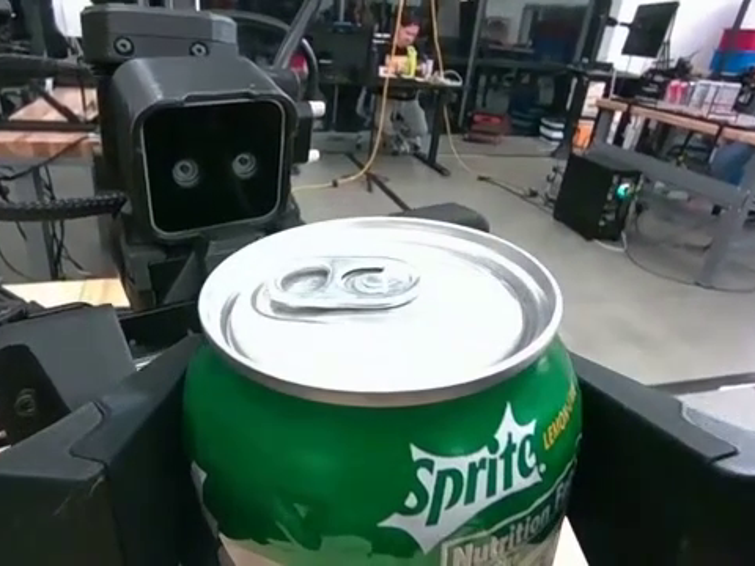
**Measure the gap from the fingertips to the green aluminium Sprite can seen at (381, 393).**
5.0 centimeters

